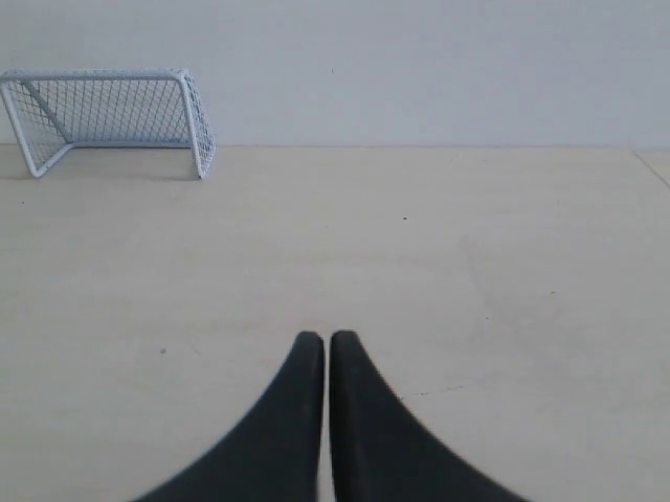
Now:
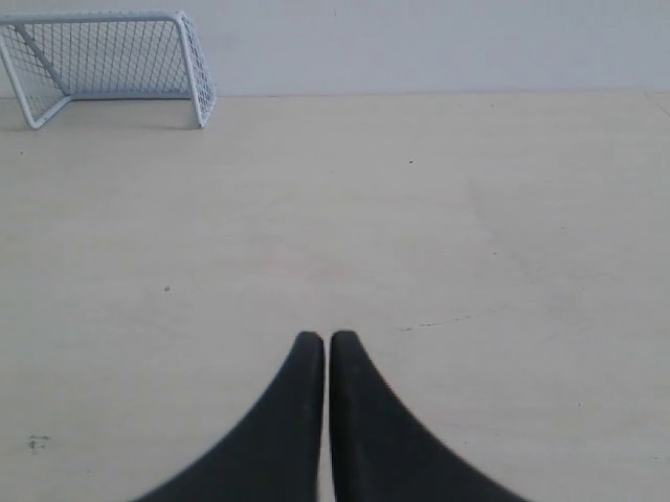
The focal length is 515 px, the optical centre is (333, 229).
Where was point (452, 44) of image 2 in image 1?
[445, 102]
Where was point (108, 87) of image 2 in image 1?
[110, 135]
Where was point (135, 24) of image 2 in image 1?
[138, 81]
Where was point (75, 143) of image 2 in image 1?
[76, 194]
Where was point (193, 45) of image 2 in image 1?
[194, 102]
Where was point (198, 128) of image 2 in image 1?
[197, 179]
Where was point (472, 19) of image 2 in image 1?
[465, 79]
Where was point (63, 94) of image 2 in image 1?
[65, 142]
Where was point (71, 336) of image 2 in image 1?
[67, 401]
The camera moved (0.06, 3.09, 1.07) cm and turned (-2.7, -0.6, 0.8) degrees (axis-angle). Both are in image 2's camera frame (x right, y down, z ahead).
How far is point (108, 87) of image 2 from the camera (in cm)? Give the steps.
In image 1: (110, 135)
Lens distortion: small
Corrected for the turn = (110, 135) rotated by (2.7, 0.6, -0.8) degrees = (113, 113)
Parallax in y = 113 - 87 = 26 px
Pixels from centre = 113 - 229 = -116 px
Depth = (focal length * move down - pixels from centre * move ahead) / parallax = (515 * 3.09 - (-116) * 1.07) / 26 = (1591.35 - (-124.12)) / 26 = 1715.47 / 26 = 66.0 cm
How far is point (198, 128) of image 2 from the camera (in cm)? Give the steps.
In image 1: (197, 179)
Lens distortion: small
Corrected for the turn = (197, 179) rotated by (2.7, 0.6, -0.8) degrees = (201, 156)
Parallax in y = 156 - 128 = 28 px
Pixels from centre = 156 - 229 = -73 px
Depth = (focal length * move down - pixels from centre * move ahead) / parallax = (515 * 3.09 - (-73) * 1.07) / 28 = (1591.35 - (-78.11)) / 28 = 1669.46 / 28 = 59.6 cm
